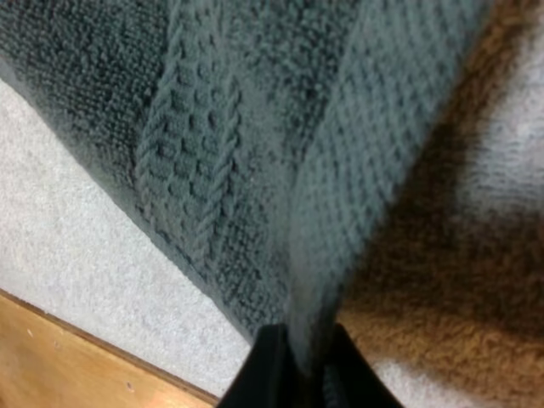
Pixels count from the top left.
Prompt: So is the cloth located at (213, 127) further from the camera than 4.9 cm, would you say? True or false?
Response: true

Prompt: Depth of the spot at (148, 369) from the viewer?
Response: about 22.9 cm

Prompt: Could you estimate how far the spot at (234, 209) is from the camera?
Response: about 12.7 cm

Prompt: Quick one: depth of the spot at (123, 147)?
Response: about 14.3 cm

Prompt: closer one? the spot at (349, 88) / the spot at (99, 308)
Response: the spot at (349, 88)

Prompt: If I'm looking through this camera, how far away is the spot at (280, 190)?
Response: about 11.3 cm

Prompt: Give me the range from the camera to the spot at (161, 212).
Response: about 14.2 cm

